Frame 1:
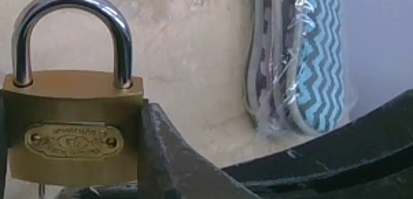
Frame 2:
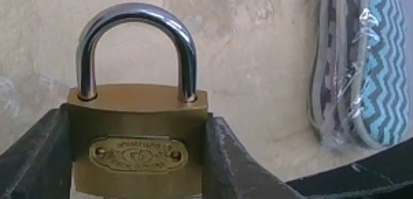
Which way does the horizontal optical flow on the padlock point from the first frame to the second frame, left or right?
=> Right.
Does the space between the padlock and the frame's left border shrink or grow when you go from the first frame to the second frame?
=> Grow.
